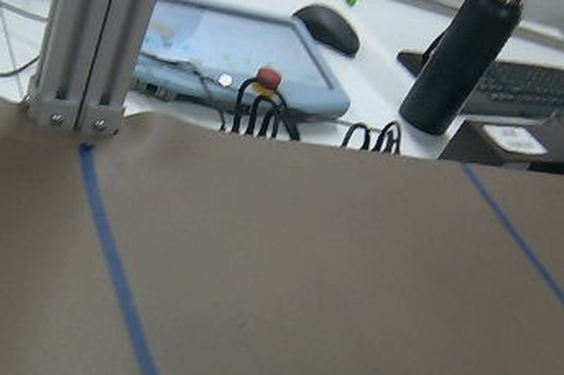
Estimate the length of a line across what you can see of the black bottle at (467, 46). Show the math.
Real span ≈ 6.7 cm
Endpoints: (445, 31), (490, 62)
Span in pixels = √((490 − 445)² + (62 − 31)²) = 55 px
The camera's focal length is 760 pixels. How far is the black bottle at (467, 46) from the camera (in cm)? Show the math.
Distance from the camera = focal length × real span ÷ span in pixels = 760 × 6.7 ÷ 55 = 92.6 cm
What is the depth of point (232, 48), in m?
0.93
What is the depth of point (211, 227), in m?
0.55
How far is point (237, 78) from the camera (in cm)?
87.7
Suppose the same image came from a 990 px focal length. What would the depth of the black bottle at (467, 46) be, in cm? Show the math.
Distance from the camera = focal length × real span ÷ span in pixels = 990 × 6.7 ÷ 55 = 120.6 cm
